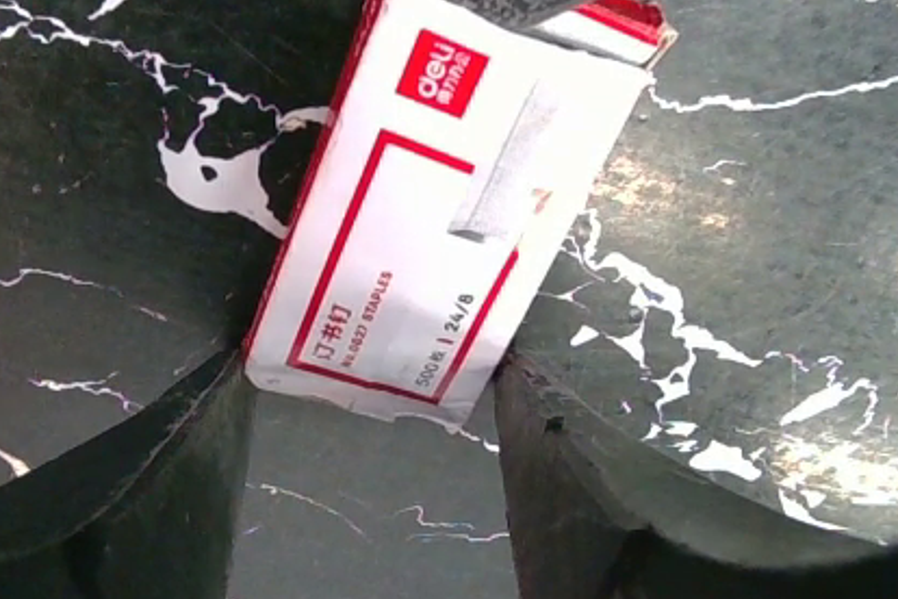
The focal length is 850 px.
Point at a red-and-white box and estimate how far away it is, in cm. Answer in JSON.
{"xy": [473, 131], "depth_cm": 11.7}
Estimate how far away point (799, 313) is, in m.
0.147
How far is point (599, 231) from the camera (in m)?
0.139
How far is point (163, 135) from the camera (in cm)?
13.1
